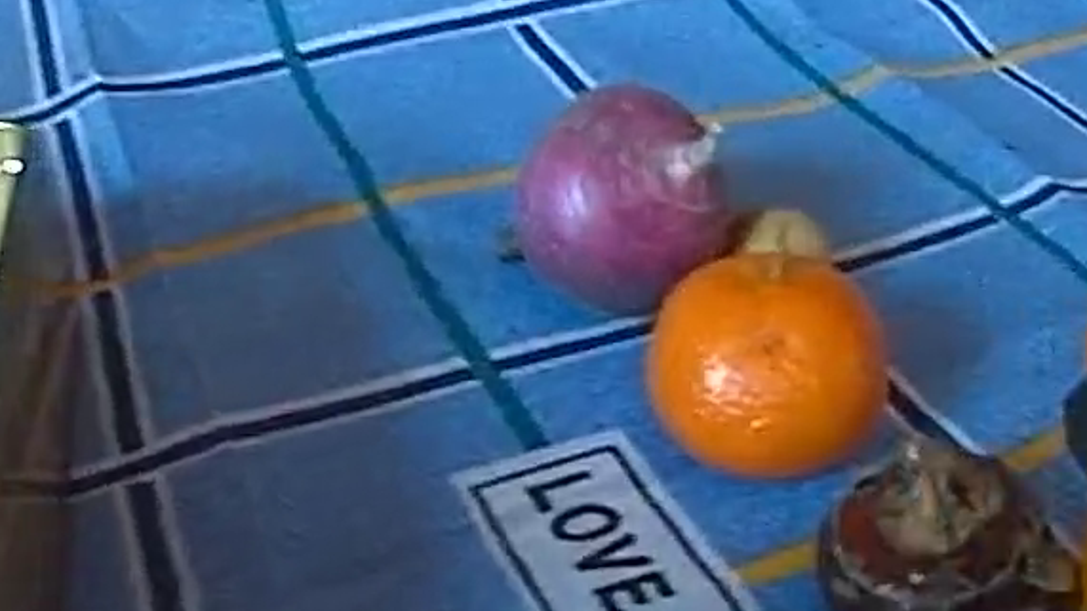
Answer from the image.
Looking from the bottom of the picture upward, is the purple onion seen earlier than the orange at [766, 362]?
no

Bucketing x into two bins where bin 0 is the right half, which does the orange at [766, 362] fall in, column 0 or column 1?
column 0

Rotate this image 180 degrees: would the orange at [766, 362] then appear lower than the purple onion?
no

